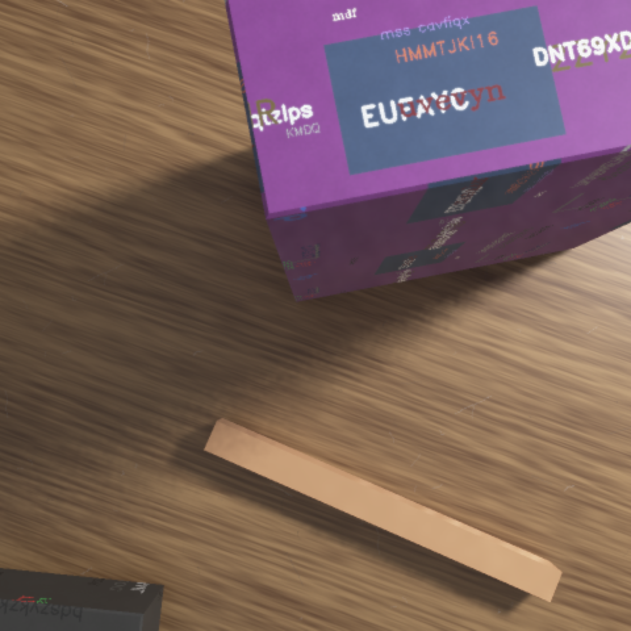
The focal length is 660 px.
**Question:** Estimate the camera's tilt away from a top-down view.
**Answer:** about 4°

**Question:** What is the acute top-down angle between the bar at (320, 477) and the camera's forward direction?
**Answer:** about 63°

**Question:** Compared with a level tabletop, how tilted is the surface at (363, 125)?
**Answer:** about 0°

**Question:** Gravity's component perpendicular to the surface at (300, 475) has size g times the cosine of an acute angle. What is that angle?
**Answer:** about 0°

